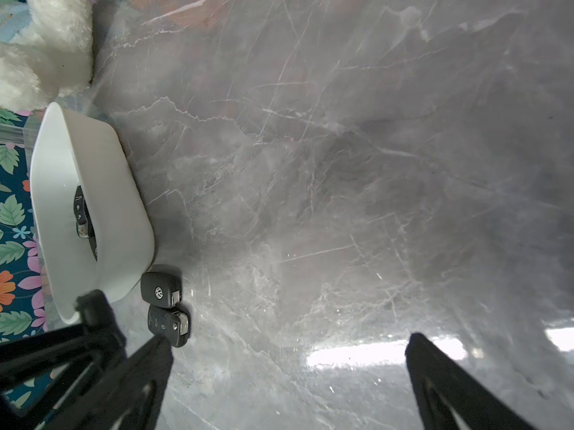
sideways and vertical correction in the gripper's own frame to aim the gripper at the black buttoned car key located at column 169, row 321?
12.0 cm left, 12.8 cm down
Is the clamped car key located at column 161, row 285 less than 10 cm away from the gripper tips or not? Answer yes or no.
no
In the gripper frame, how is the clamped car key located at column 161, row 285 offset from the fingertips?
13.1 cm left, 10.1 cm down, 14.0 cm forward
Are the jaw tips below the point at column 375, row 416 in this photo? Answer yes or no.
no
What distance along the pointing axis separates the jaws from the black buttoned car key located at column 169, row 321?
11.9 cm
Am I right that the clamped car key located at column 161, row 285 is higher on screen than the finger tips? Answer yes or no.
yes
